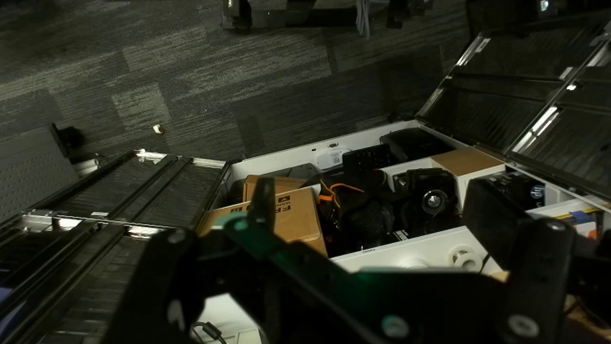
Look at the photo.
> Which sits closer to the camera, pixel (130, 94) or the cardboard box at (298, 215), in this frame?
Pretty sure it's the cardboard box at (298, 215).
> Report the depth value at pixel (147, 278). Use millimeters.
Depth: 89 millimeters.
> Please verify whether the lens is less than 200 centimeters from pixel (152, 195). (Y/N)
Y.
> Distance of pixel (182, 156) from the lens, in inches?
About 60 inches from the camera.
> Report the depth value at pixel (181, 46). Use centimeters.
Approximately 150 centimeters.
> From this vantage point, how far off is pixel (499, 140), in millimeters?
The camera is 951 millimeters from pixel (499, 140).
